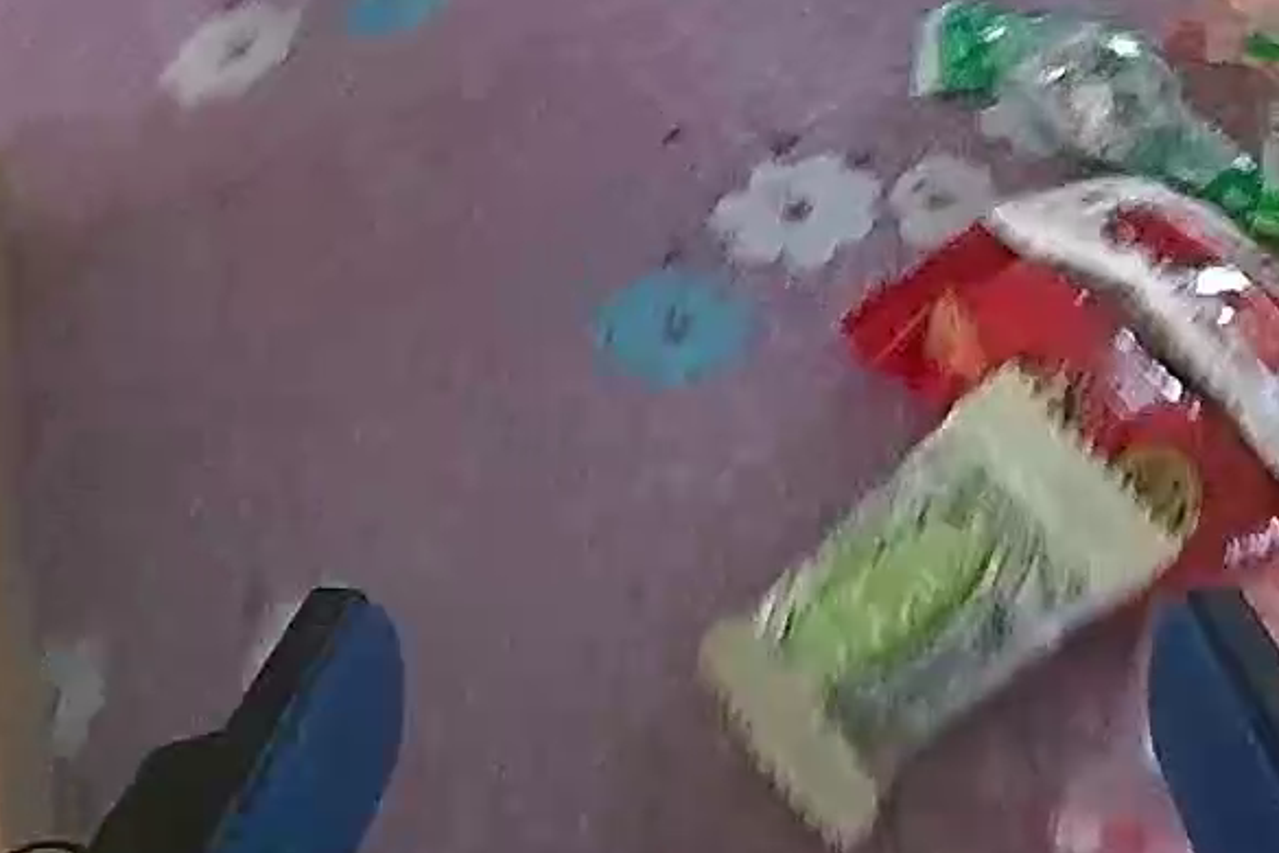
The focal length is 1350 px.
How much is the width of the green packet near (1002, 532)? (in millimeters) Digits only.
28
Looking at this picture, how long is the green packet near (1002, 532)? (in millimeters) Digits only.
57
